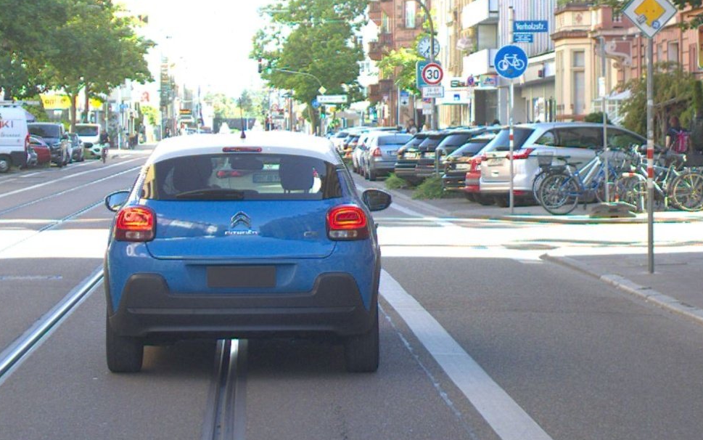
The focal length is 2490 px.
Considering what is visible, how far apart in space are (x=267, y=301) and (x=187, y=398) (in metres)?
0.89

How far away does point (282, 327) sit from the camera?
572 inches

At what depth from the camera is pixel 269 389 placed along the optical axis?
14.5 metres

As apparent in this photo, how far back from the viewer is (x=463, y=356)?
16567 millimetres

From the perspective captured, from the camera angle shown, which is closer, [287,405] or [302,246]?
[287,405]

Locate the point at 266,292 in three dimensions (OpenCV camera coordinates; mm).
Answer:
(-497, 423, 14537)

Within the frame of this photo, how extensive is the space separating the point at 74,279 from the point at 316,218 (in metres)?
10.5

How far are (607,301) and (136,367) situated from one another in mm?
8009

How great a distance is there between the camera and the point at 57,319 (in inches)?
767

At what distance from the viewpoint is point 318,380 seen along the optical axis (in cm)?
1498

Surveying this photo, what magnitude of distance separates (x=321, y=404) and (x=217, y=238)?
148 centimetres

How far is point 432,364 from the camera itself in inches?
631

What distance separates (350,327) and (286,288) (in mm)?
446

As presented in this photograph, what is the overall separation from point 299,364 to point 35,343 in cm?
255

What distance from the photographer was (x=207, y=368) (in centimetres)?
1581

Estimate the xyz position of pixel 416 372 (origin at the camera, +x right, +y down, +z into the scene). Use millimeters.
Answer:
(402, 946, 15518)

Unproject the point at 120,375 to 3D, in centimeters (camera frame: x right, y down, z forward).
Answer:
(-140, 94, 1506)

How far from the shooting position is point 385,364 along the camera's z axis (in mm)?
14873

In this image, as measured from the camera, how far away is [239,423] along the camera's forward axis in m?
13.2
